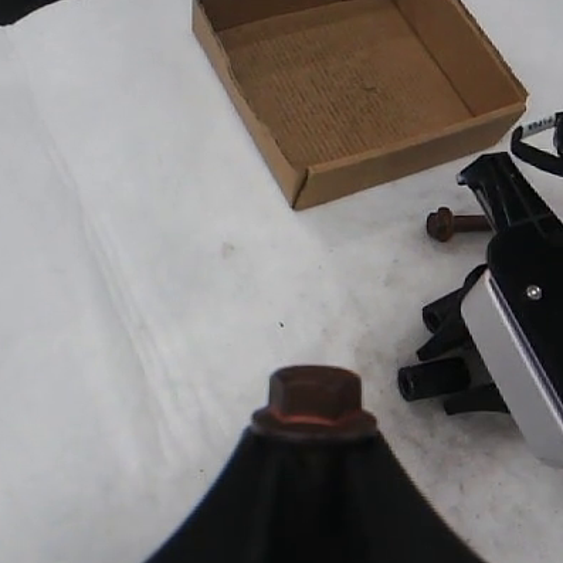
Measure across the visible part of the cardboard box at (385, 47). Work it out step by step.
True size ≈ 16.6 cm
Edges: (231, 100), (473, 18)
Size in the image = √((473 - 231)² + (100 - 18)²) = 256 px
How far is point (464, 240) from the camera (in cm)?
41.4
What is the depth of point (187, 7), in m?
0.46
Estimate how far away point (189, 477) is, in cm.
32.4
